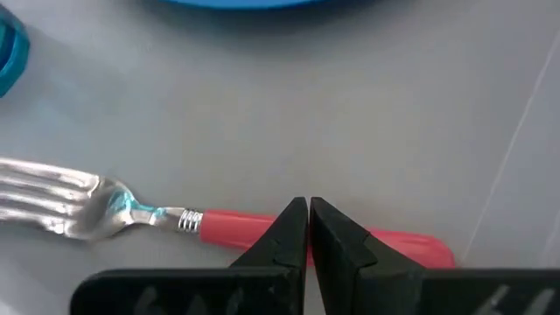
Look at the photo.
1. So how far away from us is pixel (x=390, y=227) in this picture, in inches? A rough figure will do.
5 inches
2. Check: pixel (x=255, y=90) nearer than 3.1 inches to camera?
no
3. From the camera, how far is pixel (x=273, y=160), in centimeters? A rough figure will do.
13 centimeters
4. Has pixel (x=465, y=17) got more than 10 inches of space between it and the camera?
no
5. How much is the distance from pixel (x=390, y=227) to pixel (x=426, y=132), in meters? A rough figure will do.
0.04 meters
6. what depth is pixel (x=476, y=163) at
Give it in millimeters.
119 millimeters
